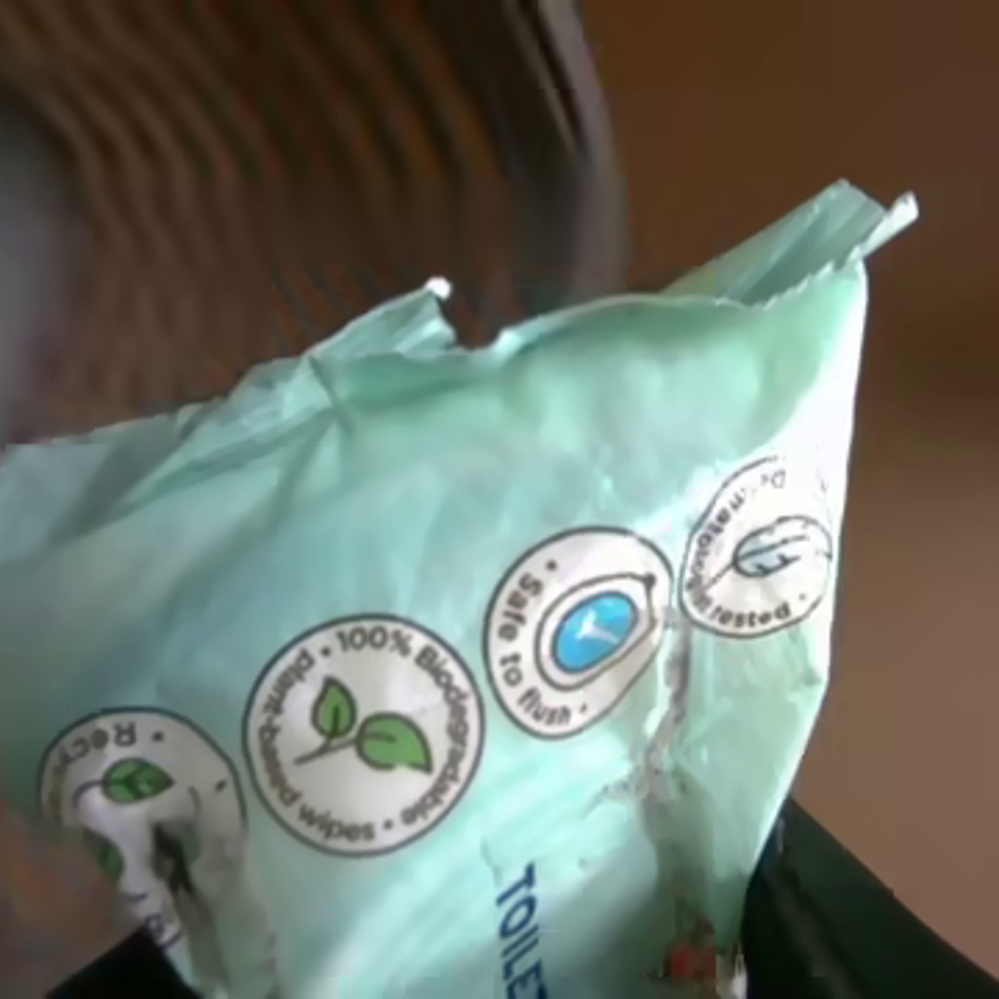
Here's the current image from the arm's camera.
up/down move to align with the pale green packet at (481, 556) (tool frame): up by 3.8 cm
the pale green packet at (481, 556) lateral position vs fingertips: left by 0.4 cm
